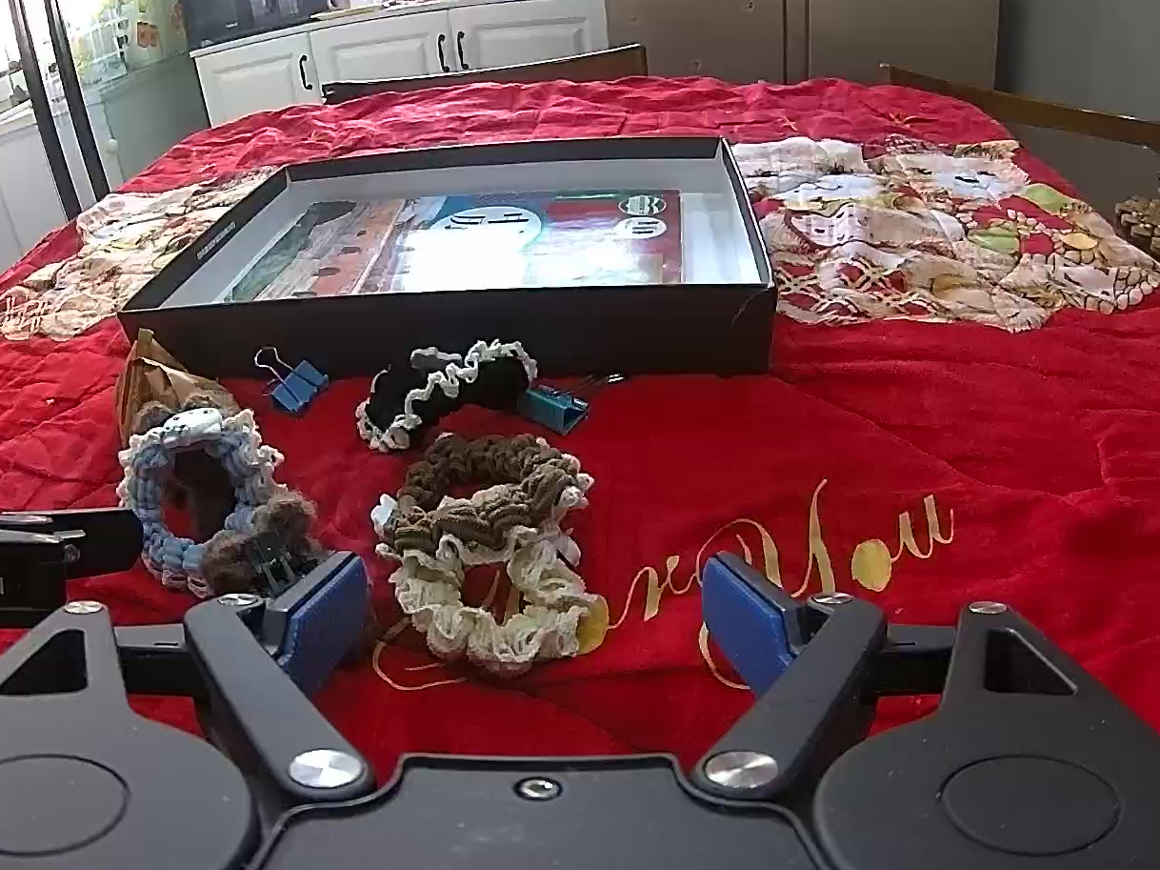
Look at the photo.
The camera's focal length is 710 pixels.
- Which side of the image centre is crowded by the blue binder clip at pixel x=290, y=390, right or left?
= left
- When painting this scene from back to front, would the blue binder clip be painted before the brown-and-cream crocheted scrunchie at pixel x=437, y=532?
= yes
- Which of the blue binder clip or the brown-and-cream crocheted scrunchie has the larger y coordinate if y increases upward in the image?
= the blue binder clip
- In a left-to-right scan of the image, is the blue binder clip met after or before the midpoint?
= before
